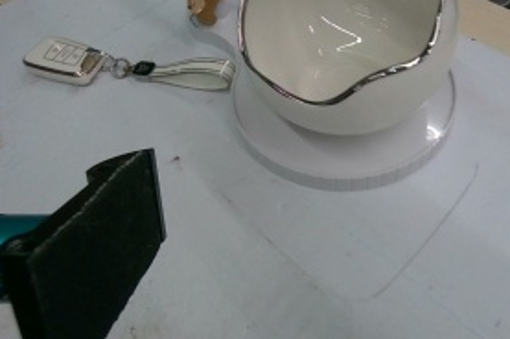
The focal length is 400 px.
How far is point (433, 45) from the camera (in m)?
0.204
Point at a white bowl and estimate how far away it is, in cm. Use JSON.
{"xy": [348, 15], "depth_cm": 29.0}
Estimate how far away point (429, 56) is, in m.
0.206
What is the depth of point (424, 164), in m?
0.270
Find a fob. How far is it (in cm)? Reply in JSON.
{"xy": [61, 59], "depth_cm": 33.3}
